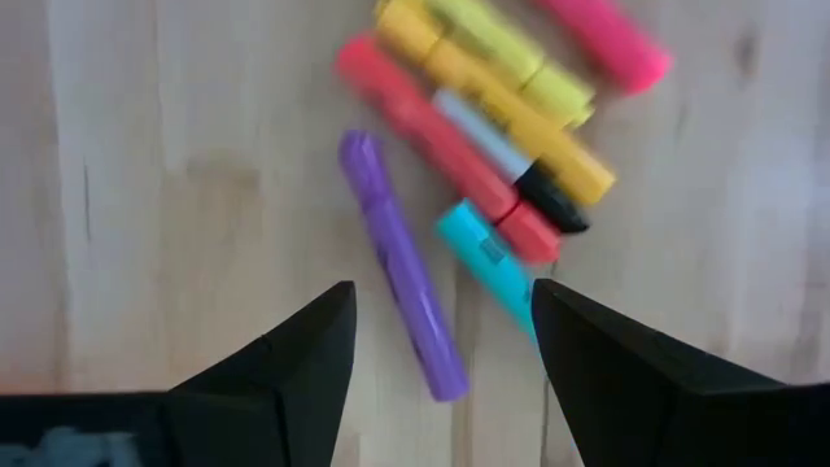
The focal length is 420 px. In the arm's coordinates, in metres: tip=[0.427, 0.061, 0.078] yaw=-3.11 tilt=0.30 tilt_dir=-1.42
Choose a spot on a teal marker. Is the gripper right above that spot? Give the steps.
Teal marker: at (486, 265)
Where the gripper would land: (442, 261)
Gap right in the image ≈ 0.018 m
Gap up in the image ≈ 0.000 m
Image right, in the arm's axes = (cos(yaw), sin(yaw)) = (cos(-3.11), sin(-3.11)) = (-1.000, -0.032)
Image up, in the arm's axes = (-sin(yaw), cos(yaw)) = (0.032, -1.000)
Move = gap right × image right + gap up × image up = 0.018 × (-1.000, -0.032) + 0.000 × (0.032, -1.000) = (-0.018, -0.001) m
New position = tip + move = (0.427, 0.061) + (-0.018, -0.001) = (0.409, 0.060) m
Distance to move = √((-0.018)² + (-0.001)²) = 0.018 m
Lined up (within 0.02 m)? 0.018 < 0.02, so yes
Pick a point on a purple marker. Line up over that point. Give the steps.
Purple marker: at (403, 260)
Where the gripper would land: (442, 261)
Gap right in the image ≈ -0.016 m
Gap up in the image ≈ 0.003 m
Image right, in the arm's axes = (cos(yaw), sin(yaw)) = (cos(-3.11), sin(-3.11)) = (-1.000, -0.032)
Image up, in the arm's axes = (-sin(yaw), cos(yaw)) = (0.032, -1.000)
Move = gap right × image right + gap up × image up = -0.016 × (-1.000, -0.032) + 0.003 × (0.032, -1.000) = (0.016, -0.002) m
New position = tip + move = (0.427, 0.061) + (0.016, -0.002) = (0.443, 0.059) m
Distance to move = √(0.016² + (-0.002)²) = 0.016 m
Lined up before moving (within 0.02 m)? 0.016 < 0.02, so yes
